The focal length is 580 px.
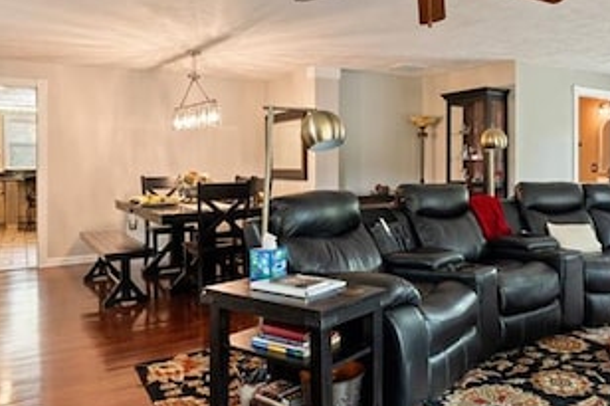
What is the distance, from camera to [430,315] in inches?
108

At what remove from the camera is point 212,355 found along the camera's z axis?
8.33 feet

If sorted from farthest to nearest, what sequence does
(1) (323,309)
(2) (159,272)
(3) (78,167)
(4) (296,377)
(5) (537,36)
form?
(3) (78,167) > (2) (159,272) > (5) (537,36) > (4) (296,377) > (1) (323,309)

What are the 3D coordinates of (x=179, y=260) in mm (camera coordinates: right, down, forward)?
(-1289, 626, 6603)

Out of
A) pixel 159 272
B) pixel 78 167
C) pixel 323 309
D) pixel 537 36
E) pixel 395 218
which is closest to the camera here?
pixel 323 309

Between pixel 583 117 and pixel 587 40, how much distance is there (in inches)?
138

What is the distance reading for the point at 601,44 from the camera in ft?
17.8

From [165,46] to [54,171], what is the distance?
237 cm

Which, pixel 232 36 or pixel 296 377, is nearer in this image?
pixel 296 377

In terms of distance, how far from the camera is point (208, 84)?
817 cm

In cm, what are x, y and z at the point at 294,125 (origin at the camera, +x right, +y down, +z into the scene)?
(-9, -100, 782)

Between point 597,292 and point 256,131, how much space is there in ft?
18.7

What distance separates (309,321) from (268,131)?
0.94 meters

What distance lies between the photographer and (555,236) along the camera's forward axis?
4311 millimetres

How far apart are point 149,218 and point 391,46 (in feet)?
9.29

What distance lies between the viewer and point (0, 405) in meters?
3.17

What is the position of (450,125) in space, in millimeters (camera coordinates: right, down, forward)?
(1895, -994, 7327)

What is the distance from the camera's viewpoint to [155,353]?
387cm

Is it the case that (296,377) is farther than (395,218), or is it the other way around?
(395,218)

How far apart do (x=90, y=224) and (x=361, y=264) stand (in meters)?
5.07

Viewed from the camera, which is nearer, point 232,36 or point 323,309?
point 323,309

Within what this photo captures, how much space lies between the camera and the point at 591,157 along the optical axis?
27.6 feet

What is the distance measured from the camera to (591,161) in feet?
27.6
